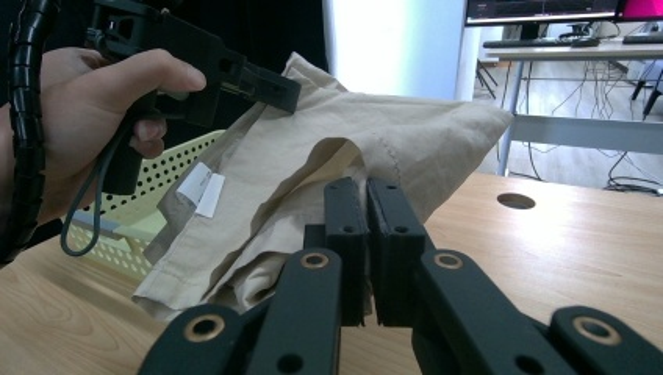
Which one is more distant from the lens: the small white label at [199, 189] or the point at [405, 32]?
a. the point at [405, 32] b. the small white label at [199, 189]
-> a
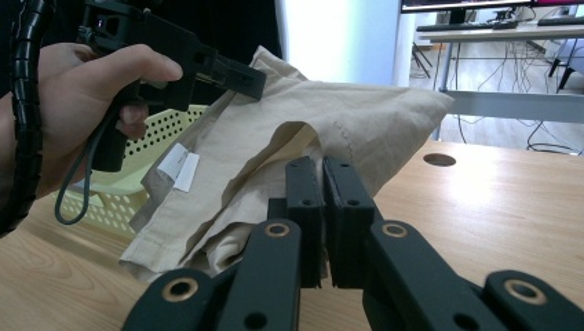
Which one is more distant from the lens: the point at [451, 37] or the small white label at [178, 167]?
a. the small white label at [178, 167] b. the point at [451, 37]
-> b
